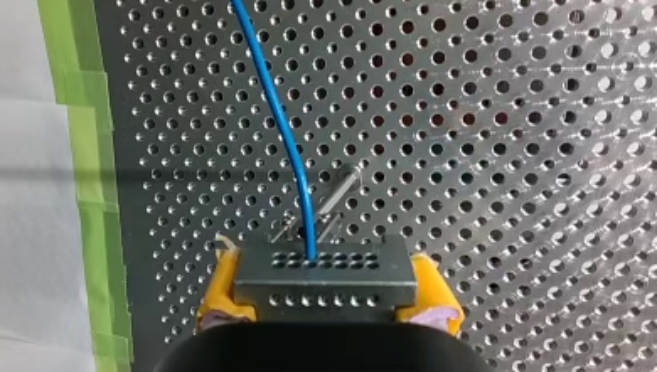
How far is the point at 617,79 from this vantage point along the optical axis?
1.026 feet

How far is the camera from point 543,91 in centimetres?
32.4

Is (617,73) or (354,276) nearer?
(354,276)

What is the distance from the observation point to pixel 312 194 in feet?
1.242

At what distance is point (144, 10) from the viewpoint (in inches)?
14.76

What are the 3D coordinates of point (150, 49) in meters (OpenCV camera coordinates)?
(-0.133, -0.102, 0.381)

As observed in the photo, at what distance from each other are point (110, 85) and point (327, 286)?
1.144ft

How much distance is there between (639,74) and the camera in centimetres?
30.9

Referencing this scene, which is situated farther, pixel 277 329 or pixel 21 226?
pixel 21 226

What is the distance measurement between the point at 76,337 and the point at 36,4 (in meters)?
0.297

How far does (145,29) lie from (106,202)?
5.82 inches

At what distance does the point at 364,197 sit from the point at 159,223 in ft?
0.576

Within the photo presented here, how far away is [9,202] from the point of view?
46.0cm

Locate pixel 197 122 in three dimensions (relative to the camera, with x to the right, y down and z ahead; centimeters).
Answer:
(-10.1, -4.9, 39.2)

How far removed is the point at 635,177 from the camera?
326 mm

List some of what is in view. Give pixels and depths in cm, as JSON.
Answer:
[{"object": "connector", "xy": [322, 275], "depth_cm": 11.2}]

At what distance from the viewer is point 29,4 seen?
39.7cm
